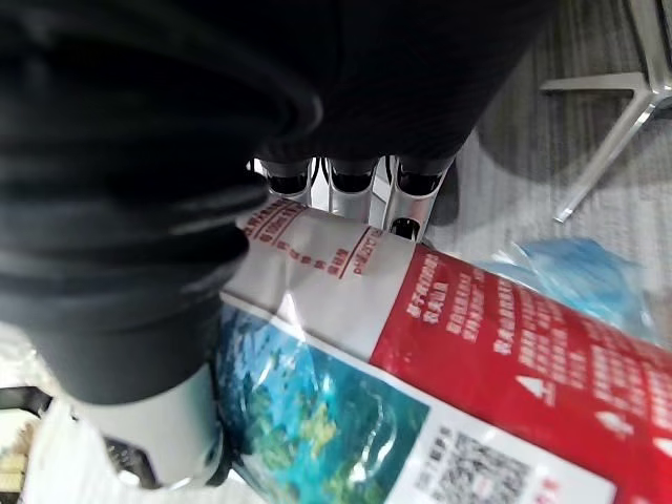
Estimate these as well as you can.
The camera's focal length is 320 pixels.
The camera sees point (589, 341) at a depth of 7.5 cm.
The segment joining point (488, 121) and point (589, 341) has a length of 77.8 cm.
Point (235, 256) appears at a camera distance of 6.2 cm.
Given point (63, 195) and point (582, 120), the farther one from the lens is point (582, 120).
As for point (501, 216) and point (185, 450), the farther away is point (501, 216).
